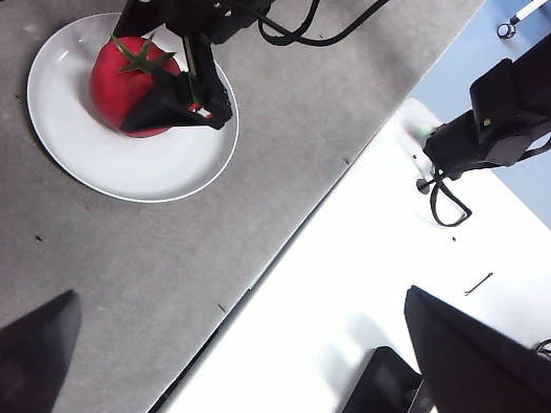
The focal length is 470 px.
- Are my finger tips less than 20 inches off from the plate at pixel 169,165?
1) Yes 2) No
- 1
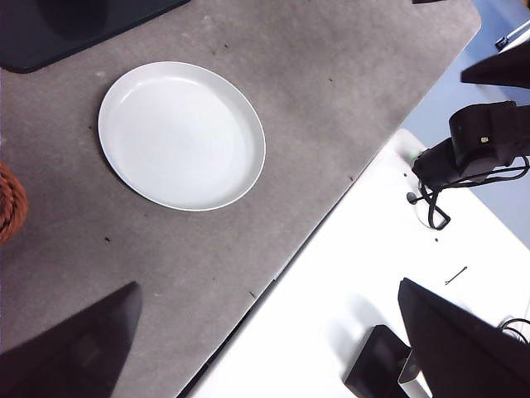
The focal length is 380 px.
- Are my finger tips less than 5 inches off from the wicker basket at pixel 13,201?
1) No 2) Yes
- 1
